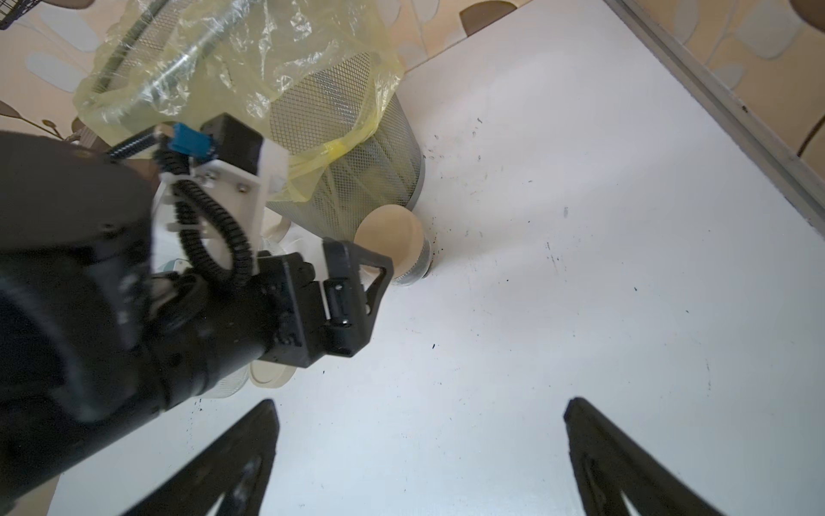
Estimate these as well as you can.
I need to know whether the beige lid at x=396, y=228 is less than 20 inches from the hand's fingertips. yes
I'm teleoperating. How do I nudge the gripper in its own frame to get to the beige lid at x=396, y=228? 1.1 inches left, 1.5 inches down, 9.8 inches forward
